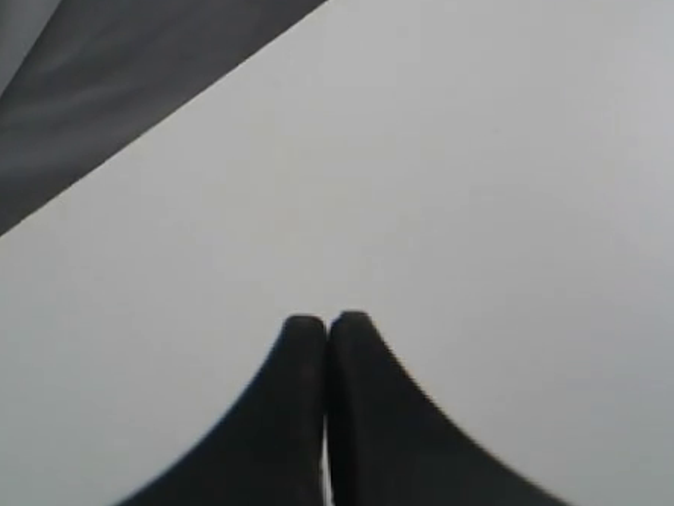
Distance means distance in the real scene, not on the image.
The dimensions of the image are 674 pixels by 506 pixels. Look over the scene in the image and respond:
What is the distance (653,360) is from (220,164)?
33.9 centimetres

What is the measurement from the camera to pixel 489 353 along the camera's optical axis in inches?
16.97

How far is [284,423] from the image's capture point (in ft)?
0.276

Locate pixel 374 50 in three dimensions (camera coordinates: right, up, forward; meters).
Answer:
(0.030, 0.161, 0.586)

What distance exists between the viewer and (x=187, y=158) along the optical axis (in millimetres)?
602

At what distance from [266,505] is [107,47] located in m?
1.026

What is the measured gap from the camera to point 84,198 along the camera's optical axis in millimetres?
623

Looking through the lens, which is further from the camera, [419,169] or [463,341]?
[419,169]

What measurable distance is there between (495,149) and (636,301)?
138 mm

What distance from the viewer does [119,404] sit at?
19.86 inches

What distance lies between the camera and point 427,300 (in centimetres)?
46.1

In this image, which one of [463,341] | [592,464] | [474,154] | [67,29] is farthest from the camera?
[67,29]

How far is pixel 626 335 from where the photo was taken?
40.9cm

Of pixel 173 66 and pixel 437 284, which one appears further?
pixel 173 66

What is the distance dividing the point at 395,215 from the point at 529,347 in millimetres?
128

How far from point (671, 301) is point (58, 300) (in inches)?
16.74

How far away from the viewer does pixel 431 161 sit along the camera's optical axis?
1.680 feet

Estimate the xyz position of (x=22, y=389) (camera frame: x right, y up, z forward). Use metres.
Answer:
(-0.225, -0.097, 0.541)

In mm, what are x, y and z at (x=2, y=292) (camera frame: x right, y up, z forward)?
(-268, -31, 600)

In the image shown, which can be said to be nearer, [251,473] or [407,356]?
[251,473]

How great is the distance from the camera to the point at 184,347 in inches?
20.01

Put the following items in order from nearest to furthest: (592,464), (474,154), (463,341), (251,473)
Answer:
(251,473) → (592,464) → (463,341) → (474,154)

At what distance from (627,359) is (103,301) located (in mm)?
360
